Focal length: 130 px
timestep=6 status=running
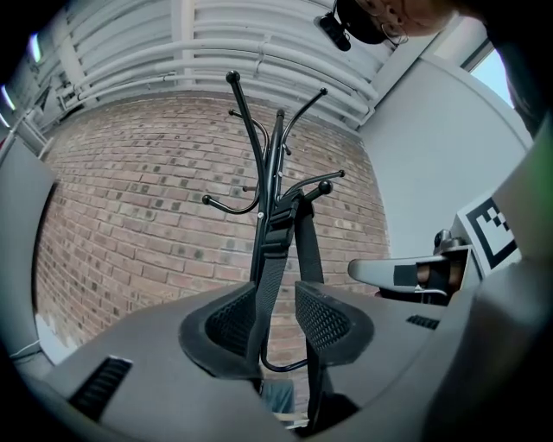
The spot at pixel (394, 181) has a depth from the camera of thirty-one inches.
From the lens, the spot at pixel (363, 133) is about forty-three inches away.
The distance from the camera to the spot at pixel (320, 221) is twenty-five inches.
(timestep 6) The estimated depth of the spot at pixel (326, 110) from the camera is forty inches.
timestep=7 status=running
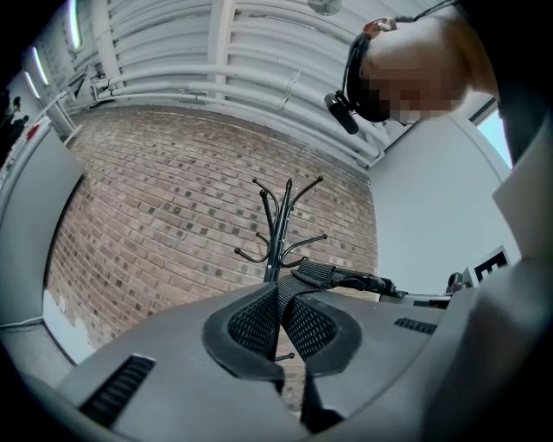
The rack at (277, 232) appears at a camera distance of eighteen inches.
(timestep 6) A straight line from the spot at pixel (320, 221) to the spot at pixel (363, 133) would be fifty inches long.
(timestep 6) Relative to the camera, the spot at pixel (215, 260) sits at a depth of eighteen inches.
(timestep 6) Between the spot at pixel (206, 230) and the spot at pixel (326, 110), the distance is fifty-eight inches.
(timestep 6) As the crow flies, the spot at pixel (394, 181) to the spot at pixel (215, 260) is fifty-one inches.
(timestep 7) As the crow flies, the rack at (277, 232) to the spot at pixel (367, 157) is fifty-one inches.
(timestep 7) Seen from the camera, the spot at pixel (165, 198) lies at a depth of twenty-five inches.
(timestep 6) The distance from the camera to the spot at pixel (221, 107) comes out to twenty-nine inches.
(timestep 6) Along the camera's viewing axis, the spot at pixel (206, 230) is nineteen inches out.
